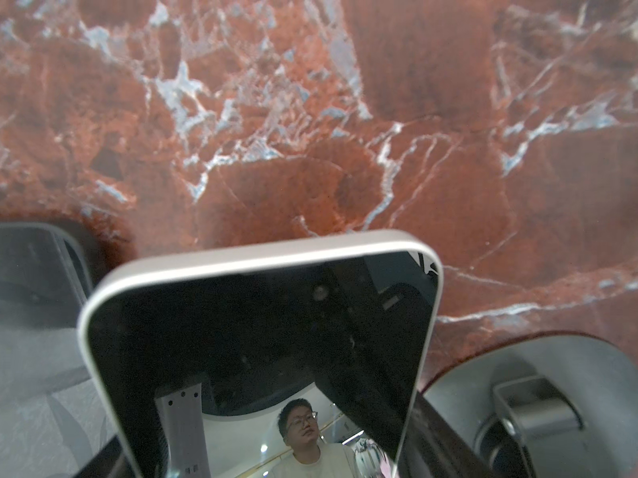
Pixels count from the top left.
Operator: Which direction and how far sideways to align the fingertips with the round grey phone stand seen at (544,404), in mm?
Robot: right by 80 mm
